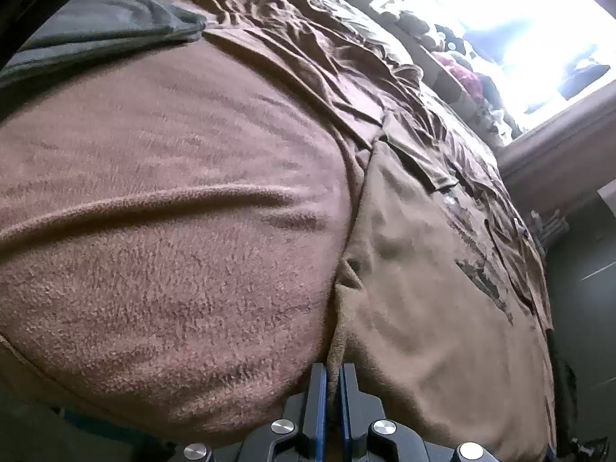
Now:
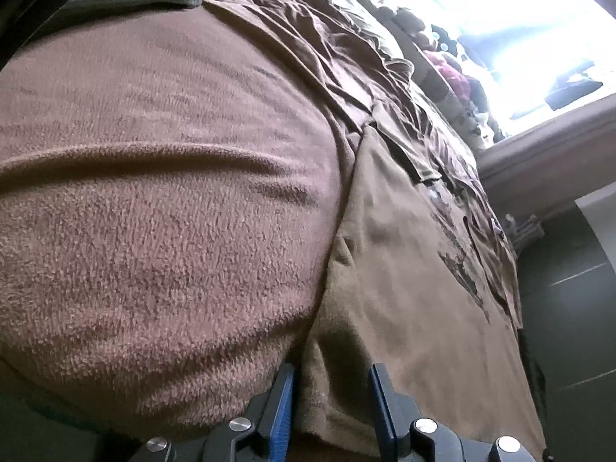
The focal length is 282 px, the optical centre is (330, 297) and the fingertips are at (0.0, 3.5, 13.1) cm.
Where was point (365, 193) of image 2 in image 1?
[373, 211]
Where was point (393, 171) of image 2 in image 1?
[404, 184]
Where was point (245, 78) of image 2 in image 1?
[251, 109]
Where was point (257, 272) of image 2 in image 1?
[271, 298]
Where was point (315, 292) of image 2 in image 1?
[324, 313]
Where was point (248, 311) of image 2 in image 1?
[262, 335]
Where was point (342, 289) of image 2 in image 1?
[349, 308]
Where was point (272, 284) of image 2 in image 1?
[285, 308]
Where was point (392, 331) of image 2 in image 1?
[403, 341]
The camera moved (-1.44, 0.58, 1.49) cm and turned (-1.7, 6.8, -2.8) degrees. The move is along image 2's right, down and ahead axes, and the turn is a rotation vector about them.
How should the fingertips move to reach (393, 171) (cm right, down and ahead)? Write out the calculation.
In image 1: (404, 184)
Lens distortion: too large to triangulate
Estimated depth ≈ 28.6 cm
Right of the camera ≈ 7.0 cm
Down from the camera ≈ -14.1 cm
From the fingertips = (right, down, depth) − fingertips = (7.0, -14.1, 28.6) − (0.0, 3.5, 13.1) = (7.0, -17.6, 15.5) cm
Would the fingertips close on that exact spot? no
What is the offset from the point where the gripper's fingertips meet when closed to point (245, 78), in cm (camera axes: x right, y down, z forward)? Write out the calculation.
In image 1: (251, 109)
Lens distortion: too large to triangulate
Estimated depth ≈ 17.2 cm
Right of the camera ≈ -7.0 cm
Down from the camera ≈ -18.0 cm
From the fingertips = (right, down, depth) − fingertips = (-7.0, -18.0, 17.2) − (0.0, 3.5, 13.1) = (-7.0, -21.5, 4.1) cm
Would the fingertips close on that exact spot? no
